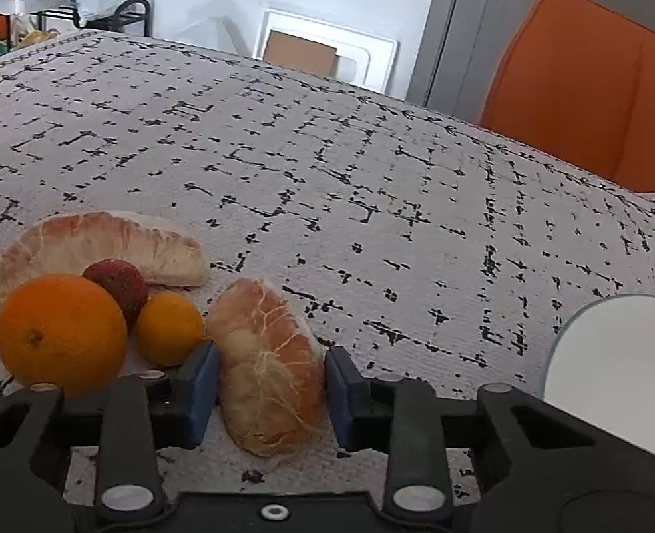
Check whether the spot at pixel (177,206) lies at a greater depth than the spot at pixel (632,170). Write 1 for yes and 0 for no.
0
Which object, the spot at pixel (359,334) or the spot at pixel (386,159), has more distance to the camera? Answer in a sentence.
Ranking the spot at pixel (359,334) and the spot at pixel (386,159) by depth, the farther comes out as the spot at pixel (386,159).
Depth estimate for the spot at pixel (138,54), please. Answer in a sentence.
From the viewpoint of this photo, the spot at pixel (138,54) is 39.9 centimetres away.
